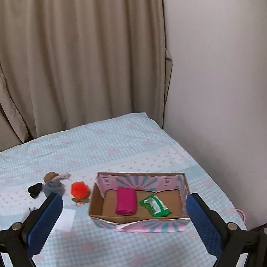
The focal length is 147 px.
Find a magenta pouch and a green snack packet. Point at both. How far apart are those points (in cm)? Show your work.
Magenta pouch: at (126, 201), depth ≈ 47.2 cm
Green snack packet: at (155, 205), depth ≈ 44.6 cm
Gap in the image plane ≈ 9.3 cm
Depth gap = 47.2 - 44.6 = 2.6 cm
Straight-line distance = sqrt(gap in the image plane^2 + depth gap^2) = sqrt(9.3^2 + 2.6^2) = 9.7 cm
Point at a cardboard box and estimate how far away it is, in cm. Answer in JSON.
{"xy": [99, 197], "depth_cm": 49.1}
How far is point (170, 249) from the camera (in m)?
0.367
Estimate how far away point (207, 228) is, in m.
0.071
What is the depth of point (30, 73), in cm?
63.0
